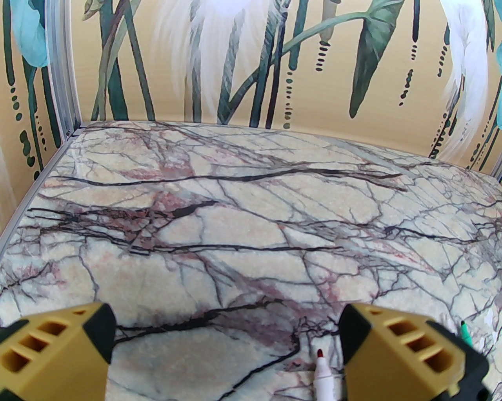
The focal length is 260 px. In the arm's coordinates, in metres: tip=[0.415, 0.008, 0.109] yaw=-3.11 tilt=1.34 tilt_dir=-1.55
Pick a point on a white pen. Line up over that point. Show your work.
White pen: pixel (323, 376)
Where the gripper would land: (210, 363)
Offset right in the image ≈ 0.079 m
Offset up in the image ≈ -0.022 m
Image right, in the arm's axes = (cos(yaw), sin(yaw)) = (cos(-3.11), sin(-3.11)) = (-1.000, -0.032)
Image up, in the arm's axes = (-sin(yaw), cos(yaw)) = (0.032, -1.000)
Move = offset right * image right + offset up * image up = 0.079 * (-1.000, -0.032) + (-0.022) * (0.032, -1.000) = (-0.080, 0.019) m
New position = tip + move = (0.415, 0.008) + (-0.080, 0.019) = (0.335, 0.027) m
Distance to move = sqrt((-0.080)^2 + 0.019^2) = 0.082 m
Lined up before the move (within 0.02 m)? 0.082 >= 0.02, so no
